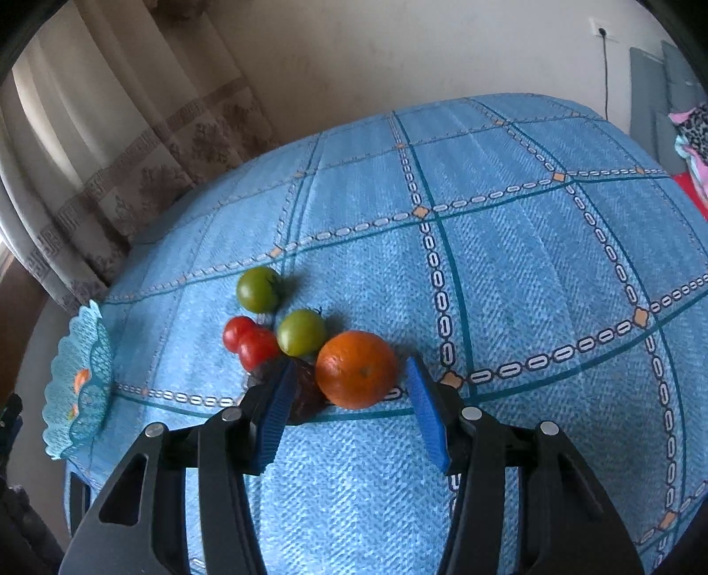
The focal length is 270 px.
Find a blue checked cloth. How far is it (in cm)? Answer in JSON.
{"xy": [505, 236], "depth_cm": 15.8}
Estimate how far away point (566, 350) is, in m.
0.106
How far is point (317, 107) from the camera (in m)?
0.855
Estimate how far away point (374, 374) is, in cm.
11.1
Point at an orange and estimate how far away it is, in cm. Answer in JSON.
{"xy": [357, 366], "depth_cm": 11.1}
